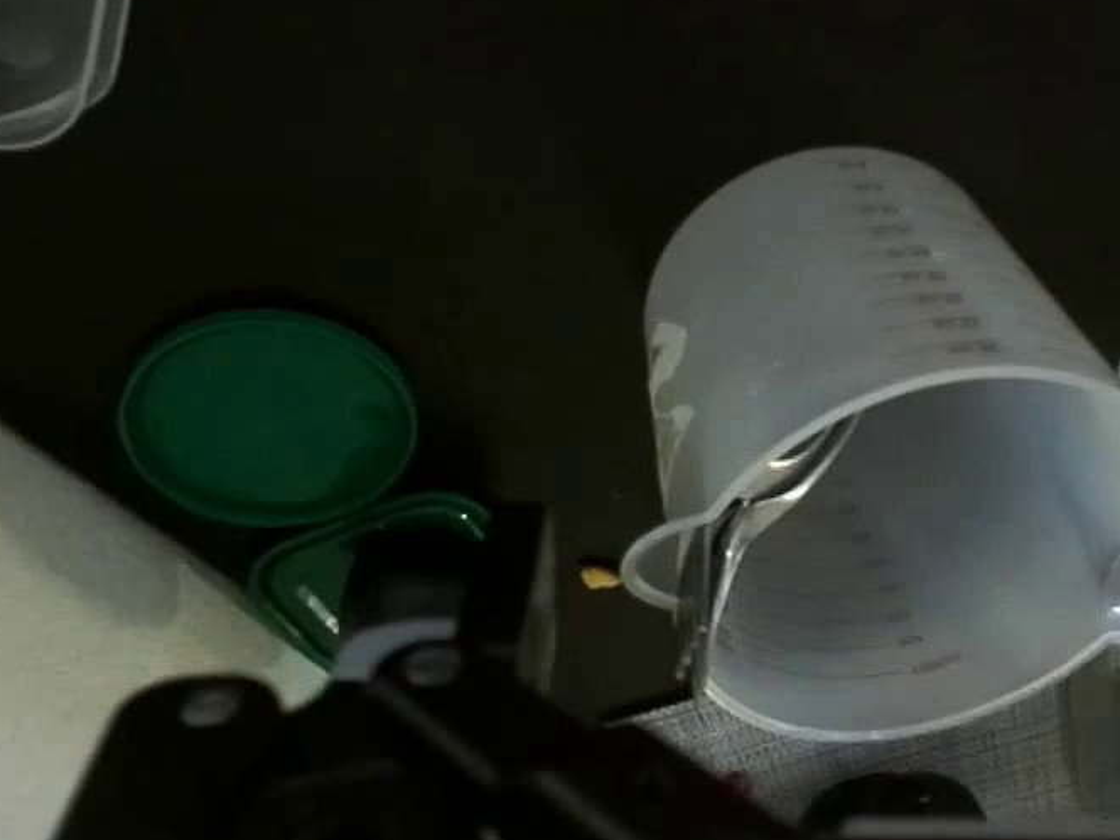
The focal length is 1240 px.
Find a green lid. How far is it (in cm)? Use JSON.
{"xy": [265, 403], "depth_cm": 37.1}
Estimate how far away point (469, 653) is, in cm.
11.8
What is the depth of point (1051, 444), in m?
0.337
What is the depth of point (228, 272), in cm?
33.7
